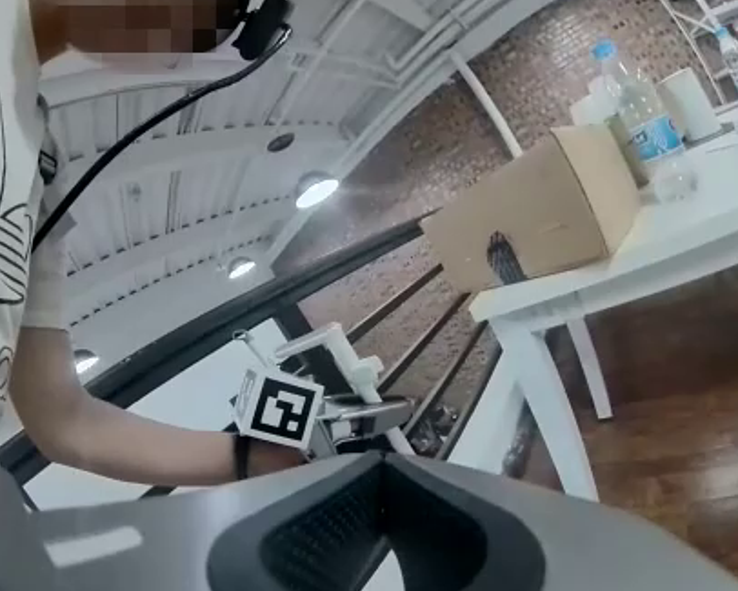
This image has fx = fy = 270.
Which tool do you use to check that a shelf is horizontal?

A spirit level

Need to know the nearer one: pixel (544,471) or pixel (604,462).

Pixel (604,462).

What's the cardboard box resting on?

The cardboard box is on the white table.

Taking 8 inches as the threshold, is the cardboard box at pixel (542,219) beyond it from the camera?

Yes.

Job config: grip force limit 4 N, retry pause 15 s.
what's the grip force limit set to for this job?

4 N

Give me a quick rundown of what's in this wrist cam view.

The view is tilted, with dark gripper jaws at the bottom edge and a person's arm on the left next to a handheld device with a black-and-white square marker. On the right is a white table with several items on it. A brick wall, a railing and a white ceiling with round lamps are in the background.

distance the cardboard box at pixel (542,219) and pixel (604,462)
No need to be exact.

36 inches.

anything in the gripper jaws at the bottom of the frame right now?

No, nothing visible

